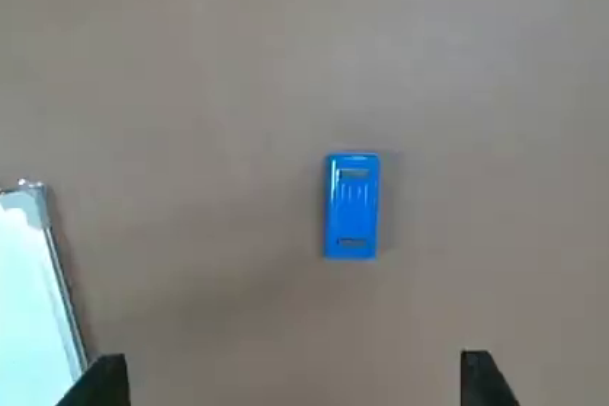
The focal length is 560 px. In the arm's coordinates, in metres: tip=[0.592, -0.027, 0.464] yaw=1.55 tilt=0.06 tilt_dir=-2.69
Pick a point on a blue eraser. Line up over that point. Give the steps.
Blue eraser: at (352, 173)
Where the gripper would land: (335, 185)
Error right in the picture ≈ 0.018 m
Error up in the picture ≈ 0.011 m
Picture right, in the arm's axes = (cos(yaw), sin(yaw)) = (cos(1.55), sin(1.55)) = (0.021, 1.000)
Picture up, in the arm's axes = (-sin(yaw), cos(yaw)) = (-1.000, 0.021)
Move = error right × picture right + error up × picture up = 0.018 × (0.021, 1.000) + 0.011 × (-1.000, 0.021) = (-0.011, 0.018) m
New position = tip + move = (0.592, -0.027) + (-0.011, 0.018) = (0.581, -0.009) m
Length of the move = √((-0.011)² + 0.018²) = 0.021 m
Lined up to begin with (within 0.02 m)? 0.021 ≥ 0.02, so no
